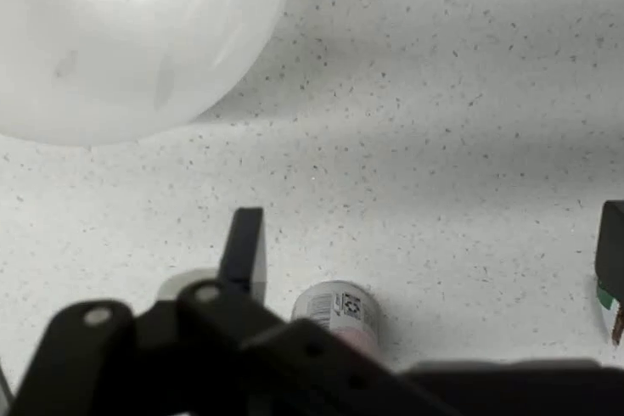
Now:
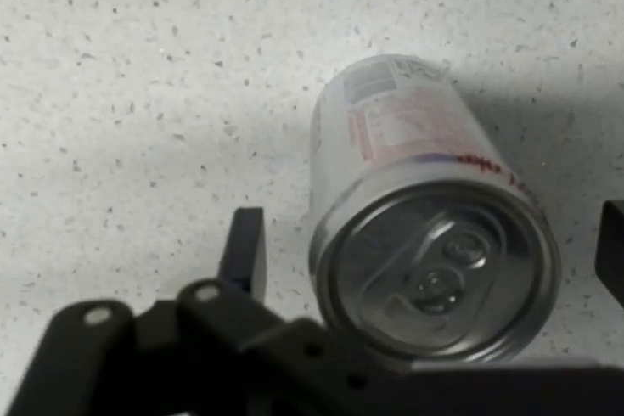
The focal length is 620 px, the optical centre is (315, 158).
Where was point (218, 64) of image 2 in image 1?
hidden
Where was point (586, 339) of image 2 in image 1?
out of view
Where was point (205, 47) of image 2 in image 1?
hidden
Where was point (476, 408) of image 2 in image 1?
on the gripper
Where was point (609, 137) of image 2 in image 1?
[460, 327]
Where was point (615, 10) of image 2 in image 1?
[461, 269]
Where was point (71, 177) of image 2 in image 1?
hidden
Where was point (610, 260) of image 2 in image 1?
on the gripper
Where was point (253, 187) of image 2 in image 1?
hidden
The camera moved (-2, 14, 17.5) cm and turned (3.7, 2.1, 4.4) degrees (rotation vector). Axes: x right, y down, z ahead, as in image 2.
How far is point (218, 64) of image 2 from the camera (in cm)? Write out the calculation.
Match in image 1: hidden, so can't triangulate
Depth by eye: about 22.2 cm
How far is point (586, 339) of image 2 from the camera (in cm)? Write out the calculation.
Match in image 1: out of view, so can't triangulate
Depth by eye: about 27.1 cm
